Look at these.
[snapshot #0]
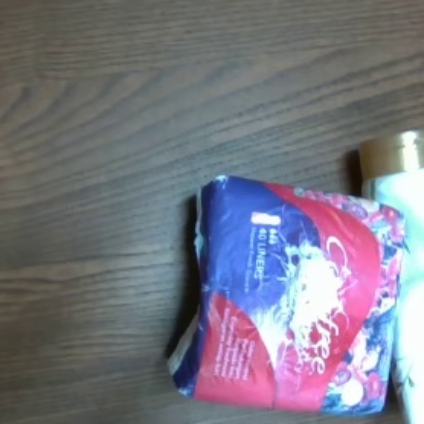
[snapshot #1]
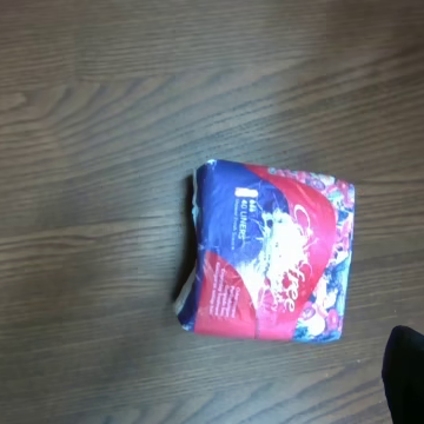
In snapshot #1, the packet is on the right.
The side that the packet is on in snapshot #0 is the right.
